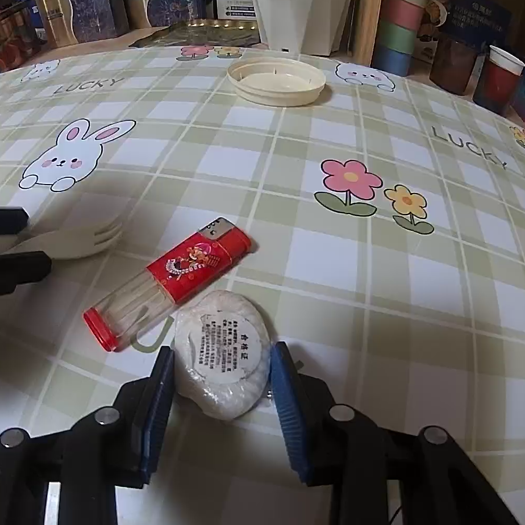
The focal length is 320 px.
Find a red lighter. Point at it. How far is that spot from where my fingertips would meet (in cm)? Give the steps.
Where the fingertips would meet: pixel (226, 365), depth ~ 12.9 cm
Red lighter: pixel (171, 282), depth ~ 14.0 cm
Ahead = object depth - fingertip depth = 14.0 - 12.9 = 1.1 cm
Right of the fingertips ~ -2.4 cm
Down from the fingertips ~ -3.4 cm
Distance = sqrt(ahead**2 + right**2 + down**2) = sqrt(1.1**2 + (-2.4)**2 + (-3.4)**2) = 4.3 cm
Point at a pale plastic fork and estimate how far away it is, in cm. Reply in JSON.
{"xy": [82, 243], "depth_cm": 16.2}
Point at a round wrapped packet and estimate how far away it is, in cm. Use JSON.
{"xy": [223, 352], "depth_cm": 11.6}
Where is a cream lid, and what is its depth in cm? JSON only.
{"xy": [278, 81], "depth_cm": 26.8}
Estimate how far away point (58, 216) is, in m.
0.180
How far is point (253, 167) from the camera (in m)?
0.195
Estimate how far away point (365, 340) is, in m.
0.132
